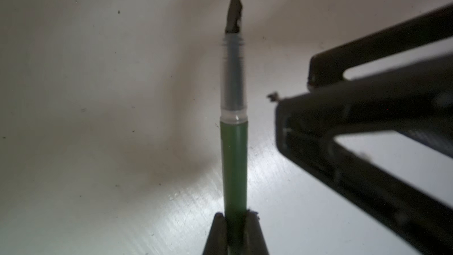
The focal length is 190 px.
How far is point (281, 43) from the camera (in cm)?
13.3
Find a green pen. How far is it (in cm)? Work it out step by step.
Position in the image: (233, 131)
Edge pixels: (220, 133), (247, 133)
Span in the image = 247 - 220 = 27 px
Actual span ≈ 1.1 cm
Distance from the camera = focal length × actual span / span in the image = 190 × 1.1 / 27 = 7.7 cm
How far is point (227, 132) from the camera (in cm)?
7.5
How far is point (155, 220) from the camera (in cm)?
12.9
